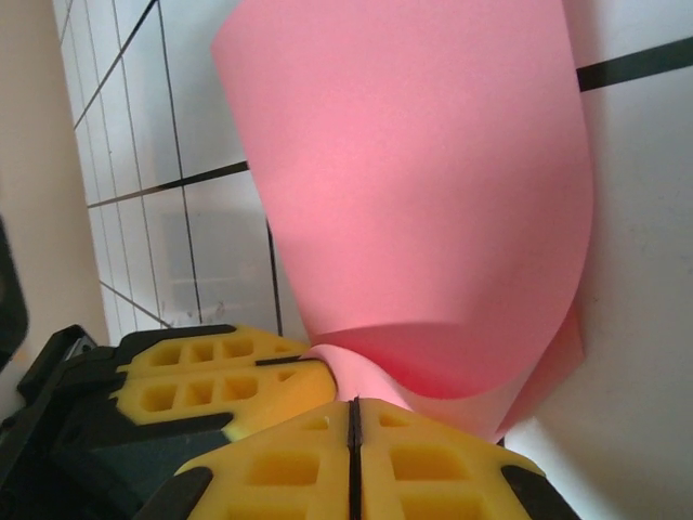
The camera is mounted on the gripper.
true distance the surface at (599,379) to the surface at (286,209):
10.2 centimetres.
the surface at (567,300) distance to camera:
7.8 centimetres.
camera-to-surface at (286,209) distance:
14.5 centimetres.
camera depth of the surface at (388,478):
6.0 centimetres.
lens-to-surface at (633,44) distance:
6.6 centimetres.
the surface at (640,248)/the surface at (195,427) farther from lens:
The surface at (195,427).
real distance the surface at (633,44) to the surface at (388,478):
7.5 centimetres.
